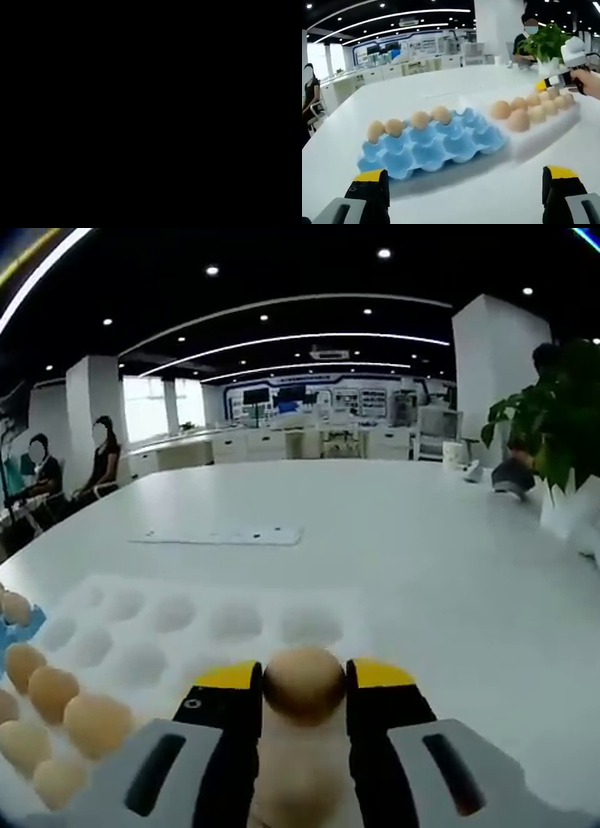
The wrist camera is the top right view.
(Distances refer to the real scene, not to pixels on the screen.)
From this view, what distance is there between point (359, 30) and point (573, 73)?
725.7 centimetres

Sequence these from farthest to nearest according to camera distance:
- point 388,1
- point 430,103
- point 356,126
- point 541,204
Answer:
point 388,1
point 430,103
point 356,126
point 541,204

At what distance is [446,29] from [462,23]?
2.552 feet

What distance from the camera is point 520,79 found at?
661 mm

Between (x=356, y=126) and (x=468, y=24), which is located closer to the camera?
(x=356, y=126)

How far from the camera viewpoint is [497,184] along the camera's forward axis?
16.7cm

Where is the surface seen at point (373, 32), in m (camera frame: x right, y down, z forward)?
(-3.687, -3.586, 4.991)

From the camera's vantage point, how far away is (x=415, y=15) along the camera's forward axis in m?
4.860

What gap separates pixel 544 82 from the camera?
32.5 cm

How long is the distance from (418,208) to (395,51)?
3.775 metres

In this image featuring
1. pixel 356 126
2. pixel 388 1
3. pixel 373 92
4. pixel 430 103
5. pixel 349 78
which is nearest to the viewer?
pixel 356 126

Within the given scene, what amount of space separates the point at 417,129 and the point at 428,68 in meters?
3.036

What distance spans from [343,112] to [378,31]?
21.545 feet

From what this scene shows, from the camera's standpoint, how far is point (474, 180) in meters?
0.181

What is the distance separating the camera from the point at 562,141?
0.211 m

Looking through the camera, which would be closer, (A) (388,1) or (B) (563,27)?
(A) (388,1)

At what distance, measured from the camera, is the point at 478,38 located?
12.354ft

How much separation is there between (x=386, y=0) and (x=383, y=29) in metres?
2.530

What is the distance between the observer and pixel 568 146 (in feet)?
0.634

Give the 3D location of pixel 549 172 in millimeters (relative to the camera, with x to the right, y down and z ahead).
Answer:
(73, 48, 80)

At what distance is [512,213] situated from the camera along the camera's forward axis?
0.121 m

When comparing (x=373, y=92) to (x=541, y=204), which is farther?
(x=373, y=92)

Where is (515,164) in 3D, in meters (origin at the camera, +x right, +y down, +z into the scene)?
(0.099, 0.085, 0.194)
